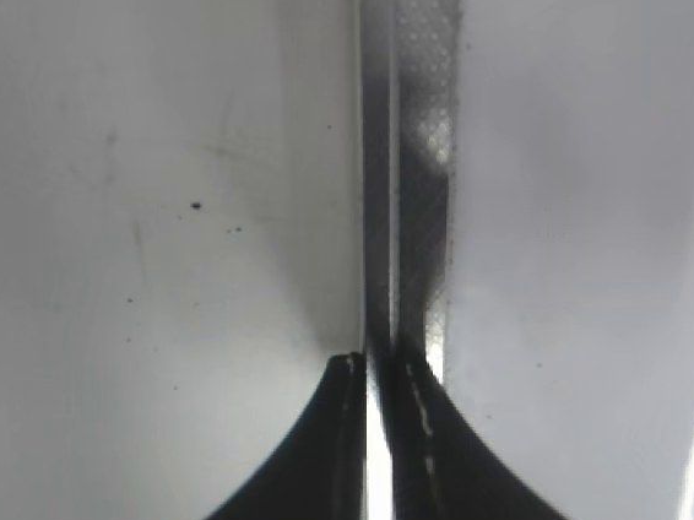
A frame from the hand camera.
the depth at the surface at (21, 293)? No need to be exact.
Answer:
Approximately 118 mm
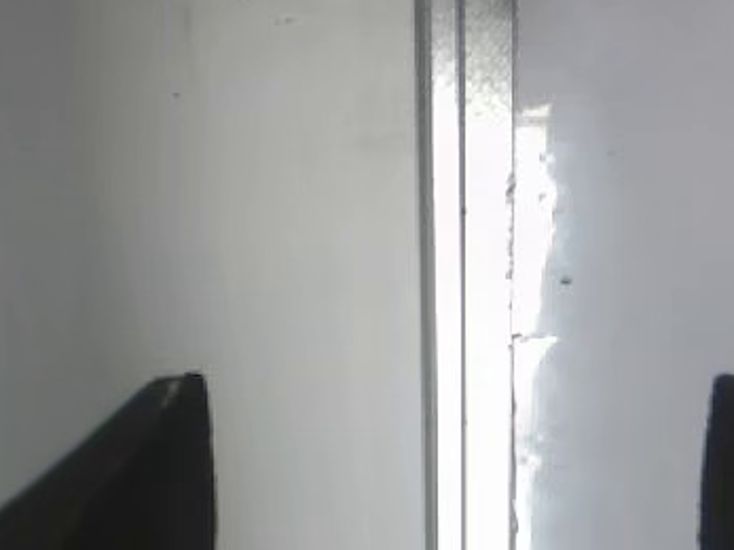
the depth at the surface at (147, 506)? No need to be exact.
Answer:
Approximately 100 mm
